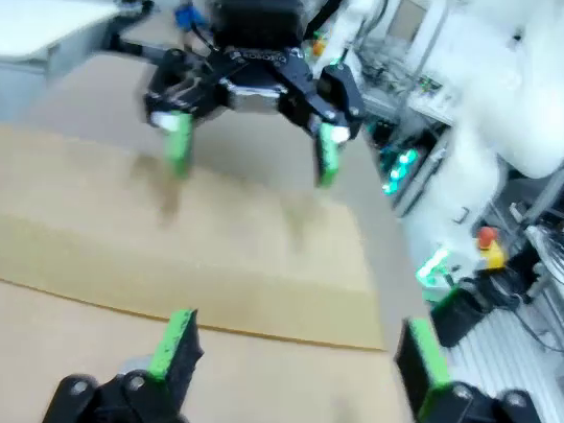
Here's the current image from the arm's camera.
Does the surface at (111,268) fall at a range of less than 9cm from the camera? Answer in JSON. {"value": false}
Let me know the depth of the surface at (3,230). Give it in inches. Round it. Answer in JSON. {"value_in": 7}
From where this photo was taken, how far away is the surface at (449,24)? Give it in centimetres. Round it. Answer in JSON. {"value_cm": 150}
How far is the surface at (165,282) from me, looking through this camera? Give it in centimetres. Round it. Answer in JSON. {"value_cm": 20}
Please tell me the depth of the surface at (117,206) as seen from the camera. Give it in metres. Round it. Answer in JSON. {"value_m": 0.23}
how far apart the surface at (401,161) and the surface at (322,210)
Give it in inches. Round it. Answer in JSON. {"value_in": 78}
